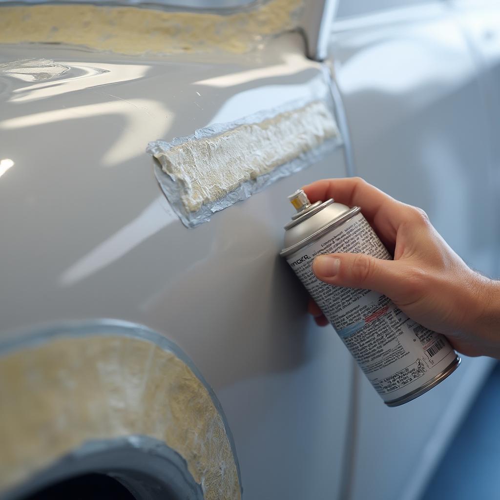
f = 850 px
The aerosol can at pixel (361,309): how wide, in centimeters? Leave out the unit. 6.4
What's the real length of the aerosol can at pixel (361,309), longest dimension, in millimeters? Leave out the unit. 170
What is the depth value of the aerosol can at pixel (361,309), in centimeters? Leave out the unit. 60.9
